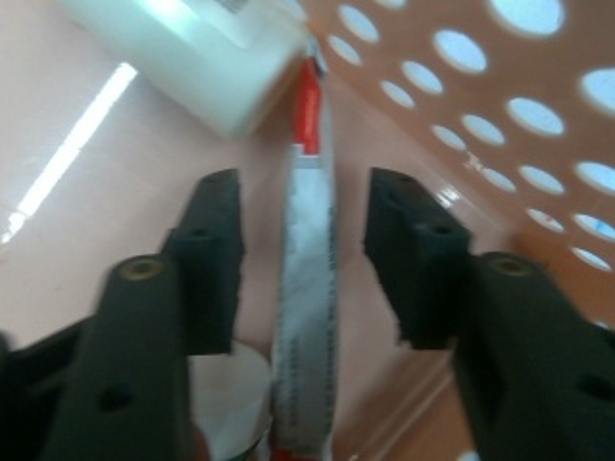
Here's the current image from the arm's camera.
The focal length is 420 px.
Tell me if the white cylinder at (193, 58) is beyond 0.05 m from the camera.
Yep
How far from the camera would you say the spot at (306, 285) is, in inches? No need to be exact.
~4 in
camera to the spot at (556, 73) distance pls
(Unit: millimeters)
~53 mm
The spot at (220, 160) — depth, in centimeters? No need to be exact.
~11 cm
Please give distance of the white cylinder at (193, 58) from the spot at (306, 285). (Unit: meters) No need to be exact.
~0.05 m
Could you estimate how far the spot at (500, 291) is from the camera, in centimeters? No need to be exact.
~7 cm
